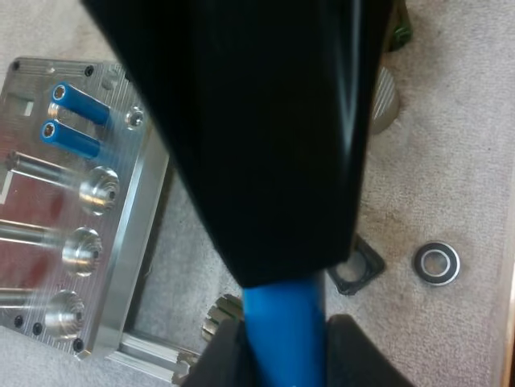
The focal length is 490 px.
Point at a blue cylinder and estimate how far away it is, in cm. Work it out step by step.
Location: (67, 96)
Edges: (53, 89), (108, 116)
Span in the image = √((108 - 53)² + (116 - 89)²) = 61 px
Actual span ≈ 4.6 cm
Depth = focal length · actual span / span in the image = 490 · 4.6 / 61 = 37.0 cm
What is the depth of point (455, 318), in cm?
32.6
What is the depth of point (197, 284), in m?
0.405
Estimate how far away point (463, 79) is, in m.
0.355
